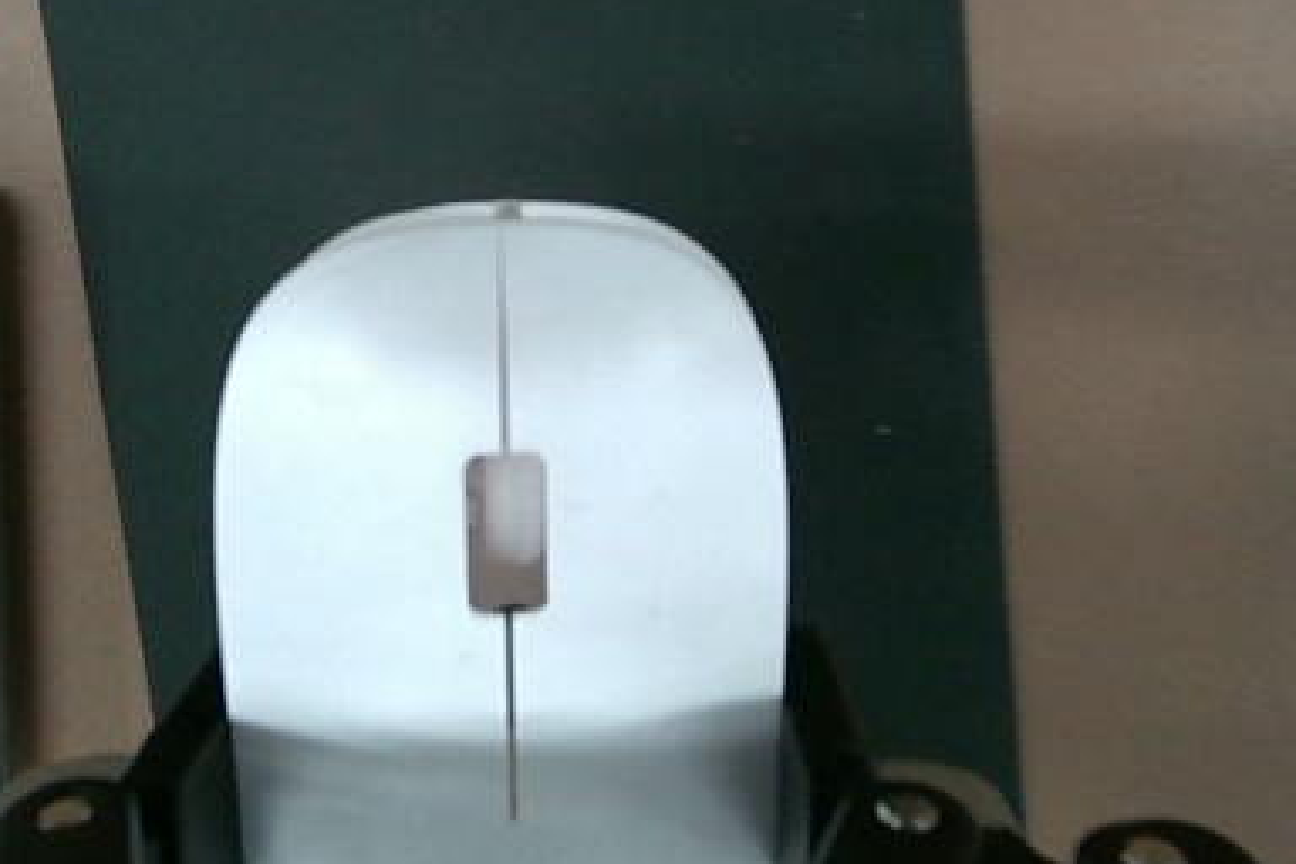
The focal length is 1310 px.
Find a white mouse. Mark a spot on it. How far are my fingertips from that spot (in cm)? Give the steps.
Where the fingertips would meet: at (522, 735), depth ≈ 16.4 cm
White mouse: at (501, 413), depth ≈ 12.0 cm
Ahead = object depth - fingertip depth = 12.0 - 16.4 = -4.4 cm
Right of the fingertips ≈ 0.1 cm
Down from the fingertips ≈ -4.6 cm
Total distance = sqrt(ahead^2 + right^2 + down^2) = sqrt((-4.4)^2 + 0.1^2 + (-4.6)^2) = 6.4 cm
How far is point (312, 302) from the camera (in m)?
0.120
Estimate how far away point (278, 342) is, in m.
0.120
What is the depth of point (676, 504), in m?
0.123
